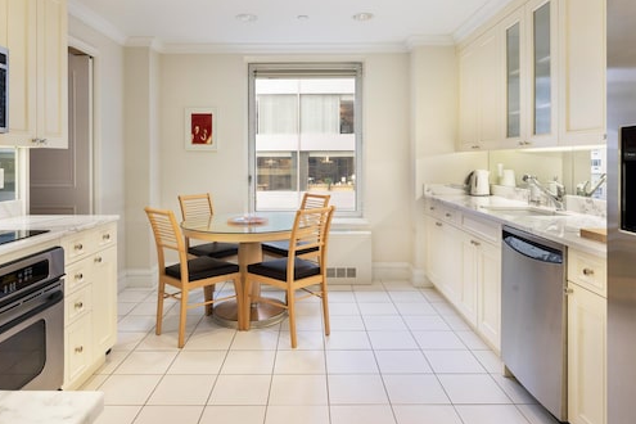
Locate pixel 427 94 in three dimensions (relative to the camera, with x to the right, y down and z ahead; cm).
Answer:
(108, -117, 425)

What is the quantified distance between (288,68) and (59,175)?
2.44 metres

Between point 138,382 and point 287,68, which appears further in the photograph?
point 287,68

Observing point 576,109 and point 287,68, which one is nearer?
point 576,109

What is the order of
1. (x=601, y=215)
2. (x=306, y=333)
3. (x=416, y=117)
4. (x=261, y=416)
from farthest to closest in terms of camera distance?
1. (x=416, y=117)
2. (x=306, y=333)
3. (x=601, y=215)
4. (x=261, y=416)

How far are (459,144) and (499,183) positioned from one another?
529mm

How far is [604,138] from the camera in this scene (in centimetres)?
216

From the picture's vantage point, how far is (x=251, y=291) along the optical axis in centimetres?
348

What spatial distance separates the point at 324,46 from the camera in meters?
4.39

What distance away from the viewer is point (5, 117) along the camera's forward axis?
2109 mm

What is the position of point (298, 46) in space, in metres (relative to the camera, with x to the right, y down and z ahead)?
(-0.20, -1.71, 4.39)

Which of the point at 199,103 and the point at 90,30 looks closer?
the point at 90,30

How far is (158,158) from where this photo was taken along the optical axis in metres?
4.50

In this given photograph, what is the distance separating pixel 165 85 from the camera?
448 cm

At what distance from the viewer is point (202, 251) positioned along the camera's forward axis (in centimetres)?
367

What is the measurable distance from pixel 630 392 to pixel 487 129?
2.51m

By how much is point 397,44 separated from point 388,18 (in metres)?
0.79

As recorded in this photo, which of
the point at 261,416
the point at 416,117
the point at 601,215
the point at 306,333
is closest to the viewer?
the point at 261,416

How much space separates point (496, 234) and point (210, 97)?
3.18 m

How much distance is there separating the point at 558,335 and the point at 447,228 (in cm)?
176

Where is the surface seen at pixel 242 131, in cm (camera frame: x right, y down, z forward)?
(-81, -86, 455)

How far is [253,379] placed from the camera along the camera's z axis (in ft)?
8.45

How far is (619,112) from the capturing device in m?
1.35
